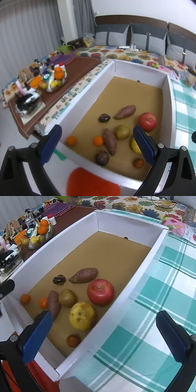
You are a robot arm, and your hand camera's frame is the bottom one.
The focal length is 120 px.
**Is the breadth of the red apple @ [100, 292] smaller than 40 millimeters?**
no

**What is the true 3D distance from the red apple @ [100, 292] to the white box @ [133, 282] in mm?**
85 millimeters

**Depth of the yellow fruit @ [82, 315] from the viewer in mm?**
255 millimeters

